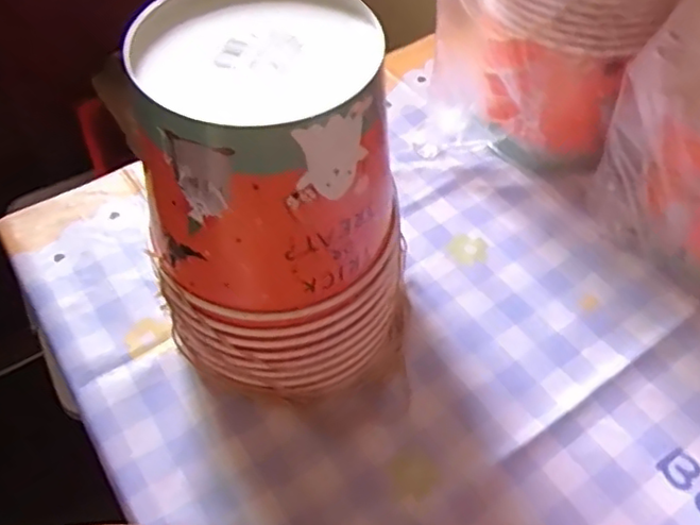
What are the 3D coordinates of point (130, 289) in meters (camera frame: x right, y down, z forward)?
(-0.169, 0.021, 0.526)

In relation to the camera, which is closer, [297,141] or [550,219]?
[297,141]

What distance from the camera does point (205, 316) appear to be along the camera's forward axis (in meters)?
0.42

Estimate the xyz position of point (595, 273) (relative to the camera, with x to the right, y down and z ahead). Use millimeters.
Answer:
(190, 8, 537)

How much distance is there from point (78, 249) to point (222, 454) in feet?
0.74

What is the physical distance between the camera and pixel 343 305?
423 mm

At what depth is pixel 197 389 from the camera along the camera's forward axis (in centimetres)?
47.3

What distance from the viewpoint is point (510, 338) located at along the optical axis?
499mm

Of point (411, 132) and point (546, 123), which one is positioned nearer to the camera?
point (546, 123)

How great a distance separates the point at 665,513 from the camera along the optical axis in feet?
1.38

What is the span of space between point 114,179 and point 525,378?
0.39 m

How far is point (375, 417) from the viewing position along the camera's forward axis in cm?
46.5

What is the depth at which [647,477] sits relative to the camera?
1.425 ft

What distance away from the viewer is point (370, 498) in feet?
1.40

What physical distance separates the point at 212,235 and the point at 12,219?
29.1cm

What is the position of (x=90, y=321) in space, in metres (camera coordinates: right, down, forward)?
(-0.193, 0.044, 0.510)

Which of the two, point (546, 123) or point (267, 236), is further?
point (546, 123)

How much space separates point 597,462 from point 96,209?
0.43 metres

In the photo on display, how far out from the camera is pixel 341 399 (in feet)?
1.55

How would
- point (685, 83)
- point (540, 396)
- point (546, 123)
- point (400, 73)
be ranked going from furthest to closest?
point (400, 73)
point (546, 123)
point (540, 396)
point (685, 83)

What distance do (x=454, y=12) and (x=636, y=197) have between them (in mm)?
203

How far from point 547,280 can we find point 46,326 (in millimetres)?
378

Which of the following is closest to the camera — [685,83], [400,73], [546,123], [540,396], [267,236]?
[267,236]
